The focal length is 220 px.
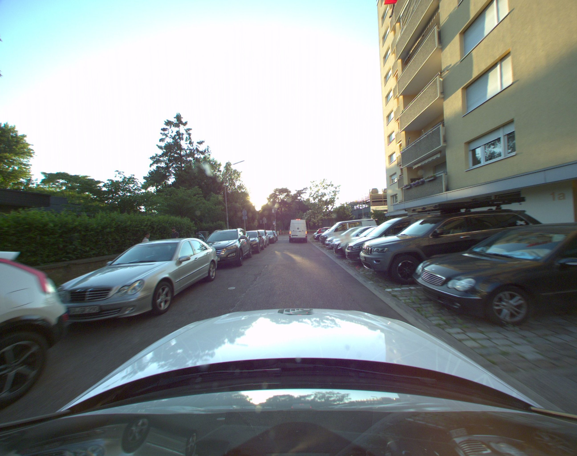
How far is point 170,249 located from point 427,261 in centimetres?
732

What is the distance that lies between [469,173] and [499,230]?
802cm

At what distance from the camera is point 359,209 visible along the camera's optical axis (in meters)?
59.3

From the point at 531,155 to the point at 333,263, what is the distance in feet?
27.1

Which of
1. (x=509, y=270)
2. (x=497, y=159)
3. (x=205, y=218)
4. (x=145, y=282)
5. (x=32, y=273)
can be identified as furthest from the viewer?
(x=205, y=218)

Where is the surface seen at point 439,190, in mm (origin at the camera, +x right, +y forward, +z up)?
(8516, 12477, 2042)

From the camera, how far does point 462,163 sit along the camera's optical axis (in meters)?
11.2

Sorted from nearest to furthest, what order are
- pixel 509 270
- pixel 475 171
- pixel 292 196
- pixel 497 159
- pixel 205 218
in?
1. pixel 509 270
2. pixel 497 159
3. pixel 475 171
4. pixel 205 218
5. pixel 292 196

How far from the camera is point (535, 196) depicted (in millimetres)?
7995

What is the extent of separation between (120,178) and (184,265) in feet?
44.5

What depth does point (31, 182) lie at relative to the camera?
3908 cm

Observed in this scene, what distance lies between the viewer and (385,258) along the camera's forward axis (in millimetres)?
5743

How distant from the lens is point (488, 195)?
32.5 ft

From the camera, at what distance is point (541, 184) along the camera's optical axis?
25.4 ft

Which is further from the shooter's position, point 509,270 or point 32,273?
point 509,270

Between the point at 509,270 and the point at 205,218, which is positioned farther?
the point at 205,218

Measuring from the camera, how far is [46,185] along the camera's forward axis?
38778mm

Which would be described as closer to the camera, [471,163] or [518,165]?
[518,165]

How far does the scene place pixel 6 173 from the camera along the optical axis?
34618 millimetres

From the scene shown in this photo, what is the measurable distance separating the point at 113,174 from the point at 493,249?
18.9 metres

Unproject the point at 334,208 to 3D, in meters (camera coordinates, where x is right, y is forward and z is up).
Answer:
(12.05, 62.16, 5.11)

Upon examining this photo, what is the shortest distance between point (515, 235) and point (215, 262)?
25.0 ft

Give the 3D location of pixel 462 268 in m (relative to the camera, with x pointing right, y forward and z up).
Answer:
(2.91, 3.71, -0.71)
